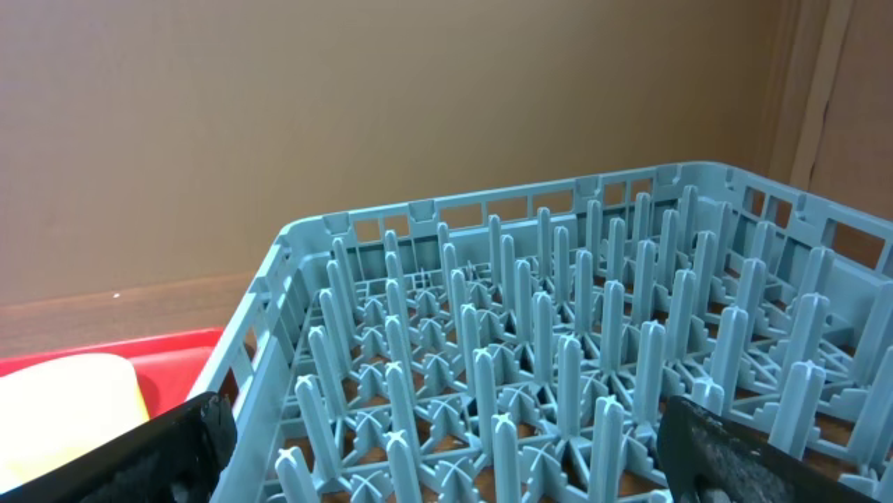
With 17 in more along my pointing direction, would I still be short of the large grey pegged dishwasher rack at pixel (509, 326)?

Nope

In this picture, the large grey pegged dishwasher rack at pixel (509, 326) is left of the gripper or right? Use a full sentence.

To bring the tool in line with the large grey pegged dishwasher rack at pixel (509, 326), nudge it right.

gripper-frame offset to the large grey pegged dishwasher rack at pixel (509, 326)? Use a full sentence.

In the end effector's own frame, reaching the large grey pegged dishwasher rack at pixel (509, 326) takes a move of 2.4 in right, 6.8 in down and 11.4 in forward.

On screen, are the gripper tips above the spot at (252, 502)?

Yep.

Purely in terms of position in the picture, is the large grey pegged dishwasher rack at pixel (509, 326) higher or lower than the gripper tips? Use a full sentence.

The large grey pegged dishwasher rack at pixel (509, 326) is higher in the picture.

